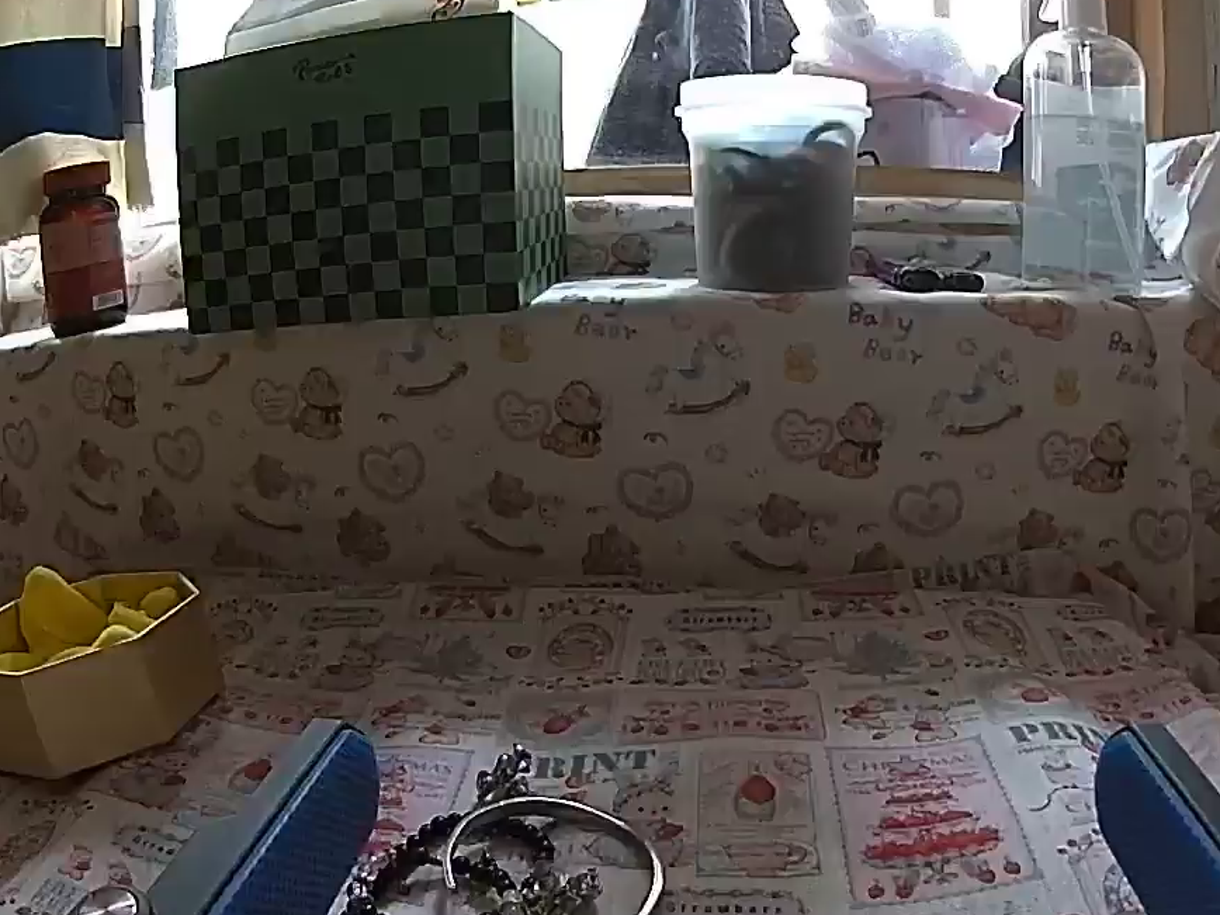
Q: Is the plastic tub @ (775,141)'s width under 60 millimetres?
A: Nope.
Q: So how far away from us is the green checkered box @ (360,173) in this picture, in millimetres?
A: ~334 millimetres.
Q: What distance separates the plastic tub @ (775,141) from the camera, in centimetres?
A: ~38.1 centimetres.
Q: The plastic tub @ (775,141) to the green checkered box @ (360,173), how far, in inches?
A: ~7.5 inches.
